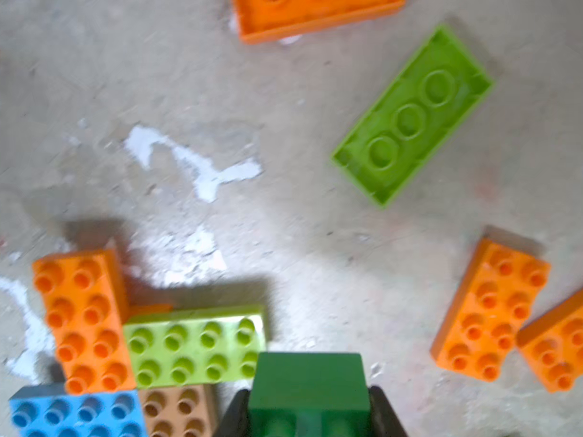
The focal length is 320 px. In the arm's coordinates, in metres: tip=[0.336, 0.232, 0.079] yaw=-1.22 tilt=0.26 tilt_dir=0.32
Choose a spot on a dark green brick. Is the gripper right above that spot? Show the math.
Dark green brick: pixel (306, 415)
Spot straight below the gripper: (306, 406)
Error right in the picture ≈ 0.000 m
Error up in the picture ≈ 0.008 m (as if seen from straight overhead; perspective puts the point's pixel below the landing spot)
Picture right, in the arm's axes = (cos(yaw), sin(yaw)) = (cos(-1.22), sin(-1.22)) = (0.344, -0.939)
Picture up, in the arm's axes = (-sin(yaw), cos(yaw)) = (0.939, 0.344)
Move = error right · picture right + error up · picture up = 0.000 · (0.344, -0.939) + 0.008 · (0.939, 0.344) = (0.008, 0.003) m
New position = tip + move = (0.336, 0.232) + (0.008, 0.003) = (0.344, 0.235) m
Length of the move = √(0.008² + 0.003²) = 0.009 m
Lined up (within 0.02 m)? 0.009 < 0.02, so yes
